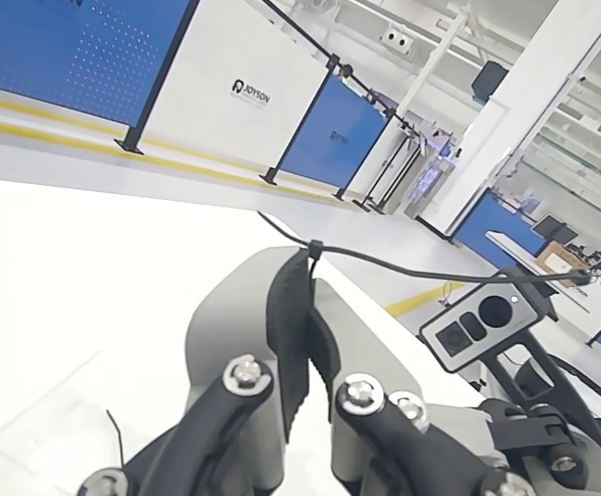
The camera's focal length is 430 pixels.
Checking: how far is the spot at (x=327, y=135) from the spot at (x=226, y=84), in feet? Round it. 4
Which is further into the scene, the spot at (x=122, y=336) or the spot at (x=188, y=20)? spot at (x=188, y=20)
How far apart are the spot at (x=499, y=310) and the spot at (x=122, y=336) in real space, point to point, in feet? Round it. 1
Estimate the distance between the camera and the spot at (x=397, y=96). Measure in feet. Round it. 17
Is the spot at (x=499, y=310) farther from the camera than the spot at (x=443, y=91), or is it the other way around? spot at (x=443, y=91)
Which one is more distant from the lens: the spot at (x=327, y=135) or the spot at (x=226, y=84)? spot at (x=327, y=135)
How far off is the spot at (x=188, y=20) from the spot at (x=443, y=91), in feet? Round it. 12
